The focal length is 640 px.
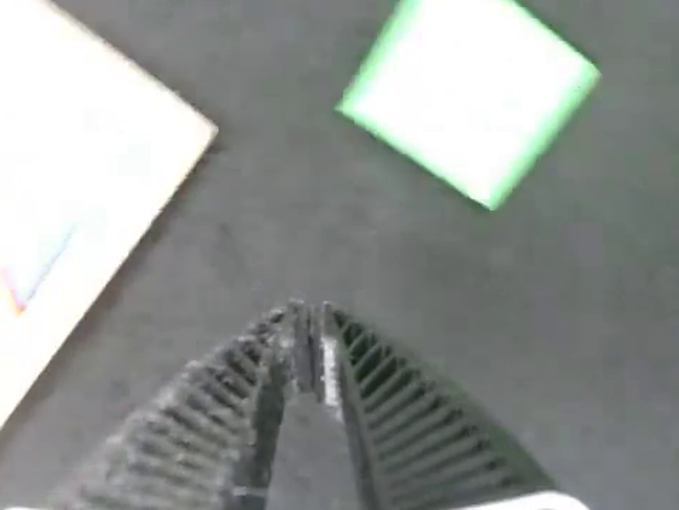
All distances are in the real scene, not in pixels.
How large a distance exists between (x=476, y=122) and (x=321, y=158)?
36 millimetres

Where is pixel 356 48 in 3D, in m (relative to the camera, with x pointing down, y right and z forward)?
(-0.045, 0.004, 0.137)

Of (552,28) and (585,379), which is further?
(585,379)

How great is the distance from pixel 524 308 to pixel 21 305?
0.120 metres

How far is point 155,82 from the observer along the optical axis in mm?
136

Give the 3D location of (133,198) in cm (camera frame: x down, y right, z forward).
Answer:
(-1.3, -4.6, 14.3)

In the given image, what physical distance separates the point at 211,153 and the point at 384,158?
39mm

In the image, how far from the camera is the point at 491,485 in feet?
0.275

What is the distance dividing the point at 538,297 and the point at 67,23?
0.403 feet

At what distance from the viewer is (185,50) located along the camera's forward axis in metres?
0.136

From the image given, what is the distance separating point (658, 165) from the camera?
14.8 cm

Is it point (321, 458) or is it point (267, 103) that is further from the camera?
point (321, 458)

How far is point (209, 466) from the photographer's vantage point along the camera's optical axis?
87 millimetres

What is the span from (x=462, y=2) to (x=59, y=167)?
0.091 m

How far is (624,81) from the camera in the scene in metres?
0.142

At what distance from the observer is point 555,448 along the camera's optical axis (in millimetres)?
173

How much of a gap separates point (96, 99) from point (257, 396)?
7.6 cm

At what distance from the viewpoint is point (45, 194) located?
0.142 m

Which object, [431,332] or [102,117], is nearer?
[102,117]

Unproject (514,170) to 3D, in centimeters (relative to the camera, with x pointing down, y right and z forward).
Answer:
(-1.8, 3.7, 13.3)

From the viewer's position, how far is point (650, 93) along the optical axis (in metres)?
0.143
